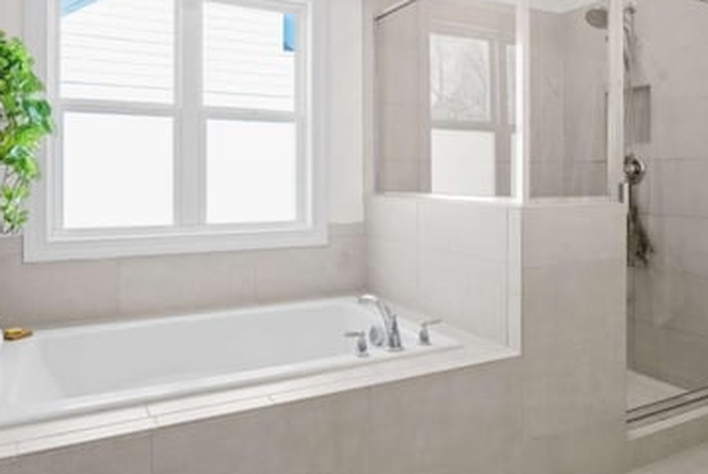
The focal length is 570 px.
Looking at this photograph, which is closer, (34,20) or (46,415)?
(46,415)

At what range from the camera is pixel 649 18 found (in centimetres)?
234

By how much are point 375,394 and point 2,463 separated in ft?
3.22

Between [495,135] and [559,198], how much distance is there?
35 cm

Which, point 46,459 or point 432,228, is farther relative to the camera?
point 432,228

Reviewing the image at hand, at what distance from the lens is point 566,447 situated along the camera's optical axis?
222 cm

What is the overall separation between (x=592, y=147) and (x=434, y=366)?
1089 mm

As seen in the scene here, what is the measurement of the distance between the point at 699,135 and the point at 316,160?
184 centimetres

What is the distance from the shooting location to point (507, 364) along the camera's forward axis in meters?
2.09

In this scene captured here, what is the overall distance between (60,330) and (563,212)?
205 centimetres

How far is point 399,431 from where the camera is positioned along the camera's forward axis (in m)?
1.90

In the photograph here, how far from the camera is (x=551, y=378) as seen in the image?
2185 mm

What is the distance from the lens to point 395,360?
204cm

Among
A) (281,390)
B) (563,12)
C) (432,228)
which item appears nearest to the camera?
(281,390)

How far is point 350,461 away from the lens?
1830 millimetres

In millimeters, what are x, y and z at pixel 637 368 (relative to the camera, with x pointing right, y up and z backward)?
(1218, -552, -2450)

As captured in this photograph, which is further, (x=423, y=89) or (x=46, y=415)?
(x=423, y=89)

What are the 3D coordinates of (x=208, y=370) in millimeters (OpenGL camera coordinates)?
(-639, -579, -2661)

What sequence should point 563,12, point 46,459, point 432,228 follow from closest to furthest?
point 46,459
point 563,12
point 432,228

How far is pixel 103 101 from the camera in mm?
2571

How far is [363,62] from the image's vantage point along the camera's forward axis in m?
2.99

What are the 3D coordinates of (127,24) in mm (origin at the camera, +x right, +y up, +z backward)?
(-1021, 968, -2581)

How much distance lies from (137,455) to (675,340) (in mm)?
2279
